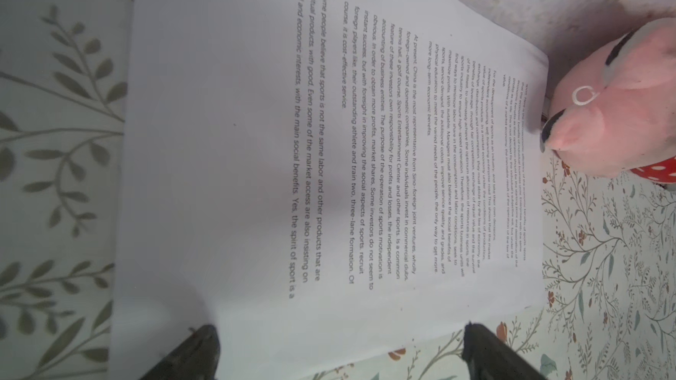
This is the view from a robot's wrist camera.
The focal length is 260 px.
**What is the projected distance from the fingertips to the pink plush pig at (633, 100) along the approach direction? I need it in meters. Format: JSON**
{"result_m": 0.127}

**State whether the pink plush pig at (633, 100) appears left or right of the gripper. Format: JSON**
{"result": "right"}

